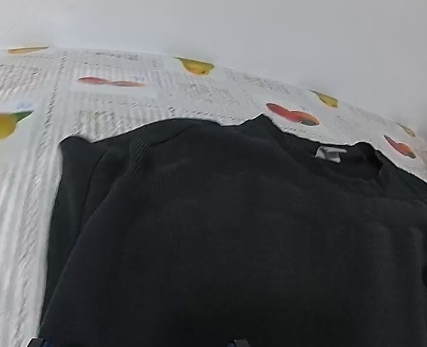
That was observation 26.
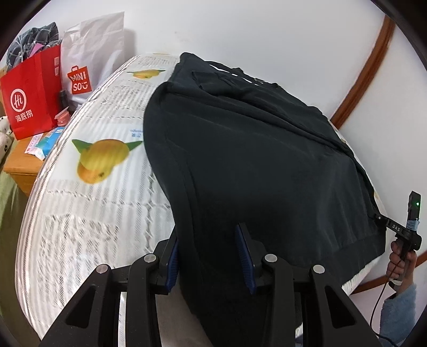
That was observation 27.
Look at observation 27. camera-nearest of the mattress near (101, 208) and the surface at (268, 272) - The surface at (268, 272)
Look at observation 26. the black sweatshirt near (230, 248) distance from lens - 198 mm
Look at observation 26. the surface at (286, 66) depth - 579 mm
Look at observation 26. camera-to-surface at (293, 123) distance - 457 mm
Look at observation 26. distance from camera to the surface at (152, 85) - 410 mm
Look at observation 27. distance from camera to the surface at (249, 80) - 379 mm
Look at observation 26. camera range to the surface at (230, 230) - 211 mm
